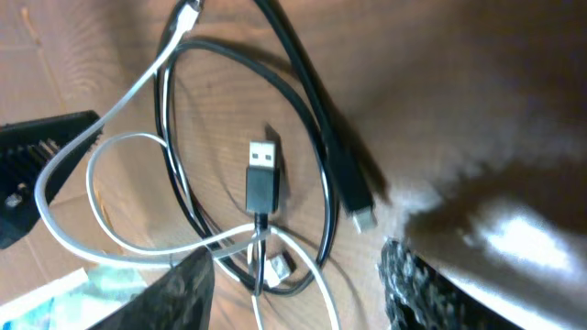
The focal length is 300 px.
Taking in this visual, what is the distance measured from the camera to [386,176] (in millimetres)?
93

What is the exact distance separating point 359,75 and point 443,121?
2.7 centimetres

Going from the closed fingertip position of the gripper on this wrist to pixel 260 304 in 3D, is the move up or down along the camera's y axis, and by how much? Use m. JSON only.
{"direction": "down", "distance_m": 0.064}

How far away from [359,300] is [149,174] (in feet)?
0.86

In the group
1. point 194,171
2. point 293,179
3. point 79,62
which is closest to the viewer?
point 293,179

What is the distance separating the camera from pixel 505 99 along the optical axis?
63mm

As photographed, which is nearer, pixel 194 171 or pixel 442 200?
pixel 442 200

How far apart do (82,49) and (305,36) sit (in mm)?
377

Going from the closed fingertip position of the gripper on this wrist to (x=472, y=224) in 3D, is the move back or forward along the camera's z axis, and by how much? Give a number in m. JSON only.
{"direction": "back", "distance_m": 0.017}

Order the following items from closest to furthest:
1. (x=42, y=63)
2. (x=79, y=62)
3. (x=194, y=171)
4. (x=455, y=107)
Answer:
(x=455, y=107) < (x=194, y=171) < (x=79, y=62) < (x=42, y=63)

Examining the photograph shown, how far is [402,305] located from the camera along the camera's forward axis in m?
0.08

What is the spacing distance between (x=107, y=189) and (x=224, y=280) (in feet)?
1.60

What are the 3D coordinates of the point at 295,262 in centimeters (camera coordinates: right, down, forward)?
(0.2, 5.0, 15.2)

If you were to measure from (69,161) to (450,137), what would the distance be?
21.7 cm

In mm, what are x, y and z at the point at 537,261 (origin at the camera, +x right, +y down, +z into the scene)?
(58, 23, 69)

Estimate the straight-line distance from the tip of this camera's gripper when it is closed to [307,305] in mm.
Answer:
76

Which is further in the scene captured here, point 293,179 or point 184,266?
point 293,179

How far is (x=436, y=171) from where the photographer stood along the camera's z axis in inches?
3.17

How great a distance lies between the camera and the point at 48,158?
19.1cm

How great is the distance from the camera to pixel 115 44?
9.90 inches

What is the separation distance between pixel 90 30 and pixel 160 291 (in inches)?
13.06

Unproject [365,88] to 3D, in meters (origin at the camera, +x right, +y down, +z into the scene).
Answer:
(0.022, -0.022, 0.088)

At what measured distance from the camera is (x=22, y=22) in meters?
0.71

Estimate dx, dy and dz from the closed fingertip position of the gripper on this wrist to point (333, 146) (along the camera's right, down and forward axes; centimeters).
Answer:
(1.4, -4.1, 0.5)

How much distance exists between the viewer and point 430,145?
7.9cm

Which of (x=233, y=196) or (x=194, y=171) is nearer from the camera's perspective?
(x=233, y=196)

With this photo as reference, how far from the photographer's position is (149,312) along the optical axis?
6.0 centimetres
